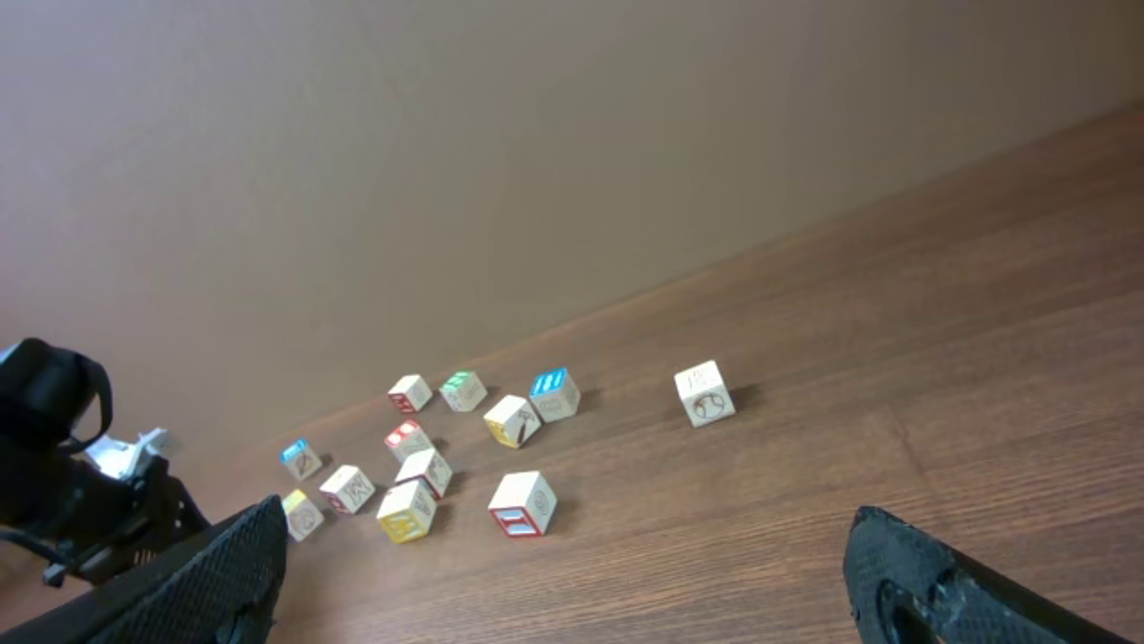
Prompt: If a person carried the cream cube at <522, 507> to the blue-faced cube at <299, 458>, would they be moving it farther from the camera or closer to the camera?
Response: farther

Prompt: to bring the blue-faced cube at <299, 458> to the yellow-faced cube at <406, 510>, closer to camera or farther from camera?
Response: closer

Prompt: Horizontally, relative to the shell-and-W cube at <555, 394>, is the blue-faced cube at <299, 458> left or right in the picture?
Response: left

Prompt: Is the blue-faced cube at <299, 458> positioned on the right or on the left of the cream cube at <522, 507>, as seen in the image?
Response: left

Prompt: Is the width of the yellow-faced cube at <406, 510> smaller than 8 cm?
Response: Yes.

